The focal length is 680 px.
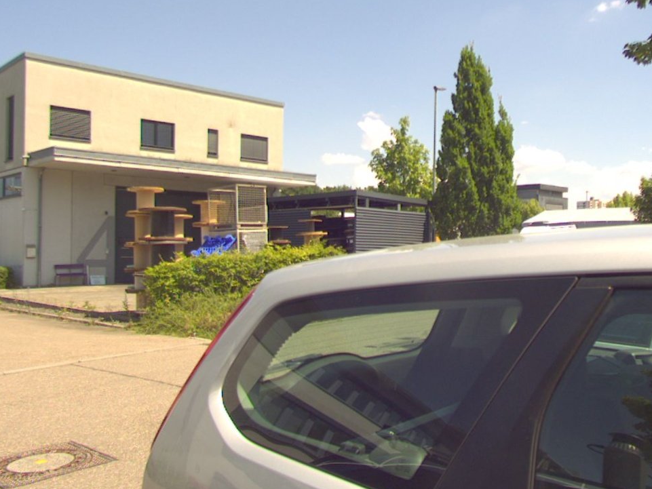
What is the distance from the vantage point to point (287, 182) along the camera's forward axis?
106ft

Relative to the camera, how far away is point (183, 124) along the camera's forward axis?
105 ft

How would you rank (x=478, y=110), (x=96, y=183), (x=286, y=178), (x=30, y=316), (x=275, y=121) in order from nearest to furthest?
(x=30, y=316) < (x=478, y=110) < (x=96, y=183) < (x=286, y=178) < (x=275, y=121)

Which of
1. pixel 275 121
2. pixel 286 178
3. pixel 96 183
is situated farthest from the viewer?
pixel 275 121

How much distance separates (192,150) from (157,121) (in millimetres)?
2080

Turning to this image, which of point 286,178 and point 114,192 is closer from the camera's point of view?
point 114,192

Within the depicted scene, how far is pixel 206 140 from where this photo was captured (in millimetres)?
32880

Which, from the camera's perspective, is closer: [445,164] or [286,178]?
[445,164]

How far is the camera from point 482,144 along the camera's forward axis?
85.4 feet

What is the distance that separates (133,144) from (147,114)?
1.51m

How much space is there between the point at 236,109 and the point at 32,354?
81.1ft

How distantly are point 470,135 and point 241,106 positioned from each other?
12.6m

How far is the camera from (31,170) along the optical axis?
28.0 meters

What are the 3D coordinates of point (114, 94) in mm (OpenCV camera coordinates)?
(-9106, -6311, 30103)

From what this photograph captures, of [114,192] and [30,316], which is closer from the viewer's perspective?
[30,316]

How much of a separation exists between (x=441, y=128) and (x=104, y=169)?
13518mm

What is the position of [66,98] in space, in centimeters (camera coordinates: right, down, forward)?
(-1062, -587, 2881)

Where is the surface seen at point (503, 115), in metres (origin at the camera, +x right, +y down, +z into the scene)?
(7.07, -4.97, 26.42)

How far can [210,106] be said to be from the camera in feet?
109

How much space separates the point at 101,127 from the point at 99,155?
3.65 metres

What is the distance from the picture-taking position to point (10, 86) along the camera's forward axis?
29324 mm

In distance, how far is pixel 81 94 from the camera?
95.8 ft

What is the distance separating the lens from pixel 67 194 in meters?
28.9
